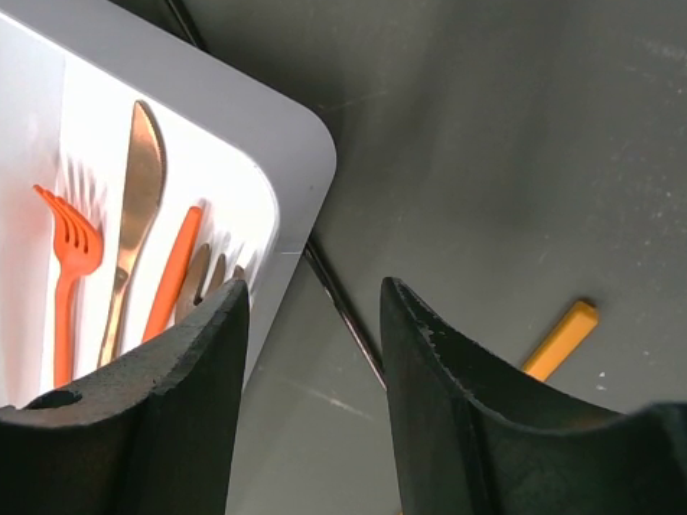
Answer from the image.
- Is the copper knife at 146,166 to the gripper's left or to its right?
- Left, no doubt.
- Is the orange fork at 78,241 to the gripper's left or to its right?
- Left, no doubt.
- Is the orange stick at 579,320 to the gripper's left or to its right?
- Right, no doubt.
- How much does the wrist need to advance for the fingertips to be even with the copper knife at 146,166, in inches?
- 2.3 in or so.
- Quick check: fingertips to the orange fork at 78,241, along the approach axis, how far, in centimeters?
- 5.4 cm forward.
